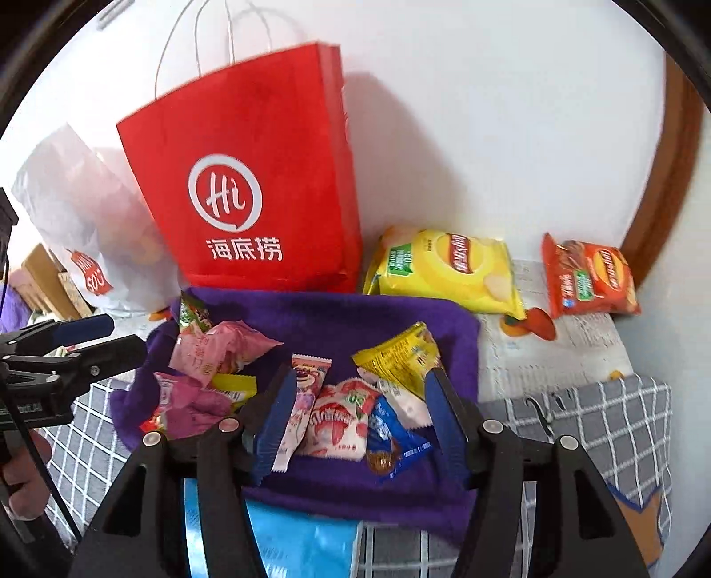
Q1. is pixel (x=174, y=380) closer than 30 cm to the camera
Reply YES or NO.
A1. YES

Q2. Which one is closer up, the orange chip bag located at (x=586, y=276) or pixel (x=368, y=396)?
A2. pixel (x=368, y=396)

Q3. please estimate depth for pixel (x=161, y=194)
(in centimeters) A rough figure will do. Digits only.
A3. 22

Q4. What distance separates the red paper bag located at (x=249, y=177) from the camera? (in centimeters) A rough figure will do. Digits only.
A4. 20

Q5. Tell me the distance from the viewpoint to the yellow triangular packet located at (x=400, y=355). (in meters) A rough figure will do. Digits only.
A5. 0.20

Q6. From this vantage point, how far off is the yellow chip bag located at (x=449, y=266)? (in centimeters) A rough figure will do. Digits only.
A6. 30

